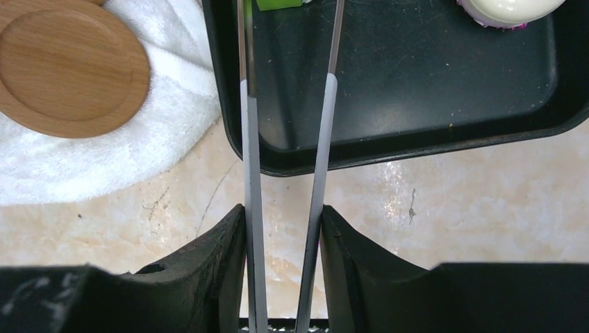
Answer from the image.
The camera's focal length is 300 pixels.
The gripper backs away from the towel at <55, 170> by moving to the right.
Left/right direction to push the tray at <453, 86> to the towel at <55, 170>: left.
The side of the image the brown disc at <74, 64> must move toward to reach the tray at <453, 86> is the right.
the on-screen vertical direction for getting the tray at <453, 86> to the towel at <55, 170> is down
